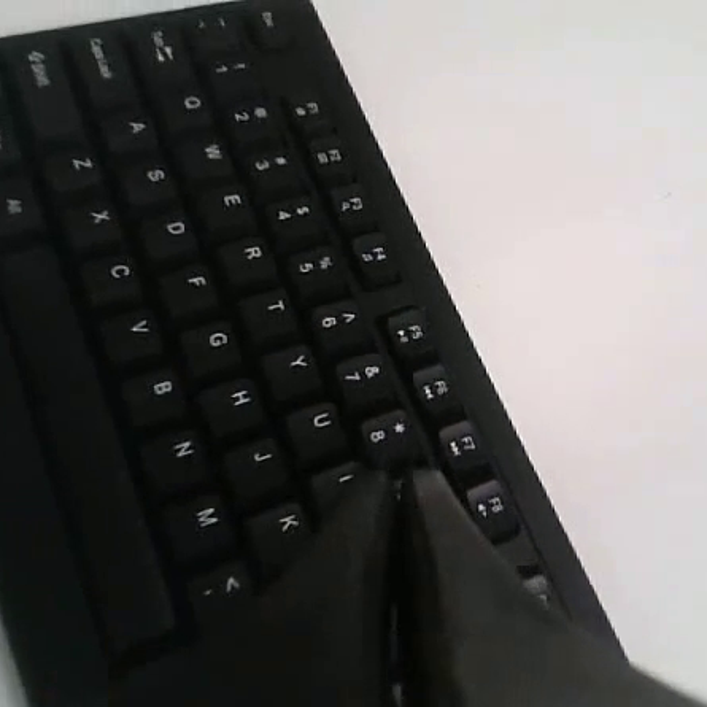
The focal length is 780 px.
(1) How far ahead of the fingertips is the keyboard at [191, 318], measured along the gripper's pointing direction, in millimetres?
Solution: 113 mm.
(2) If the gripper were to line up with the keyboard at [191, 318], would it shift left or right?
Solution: Left.
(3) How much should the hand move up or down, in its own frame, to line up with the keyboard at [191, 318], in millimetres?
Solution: Up by 4 mm.
